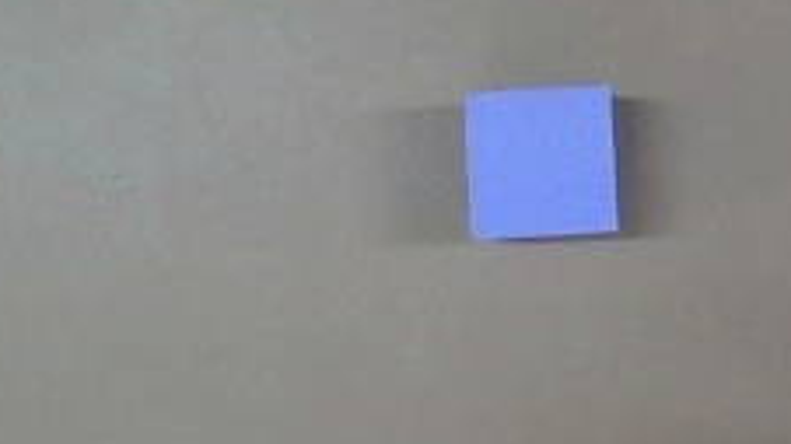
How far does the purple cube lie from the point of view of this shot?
21.9 inches
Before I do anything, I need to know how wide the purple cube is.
2.3 inches
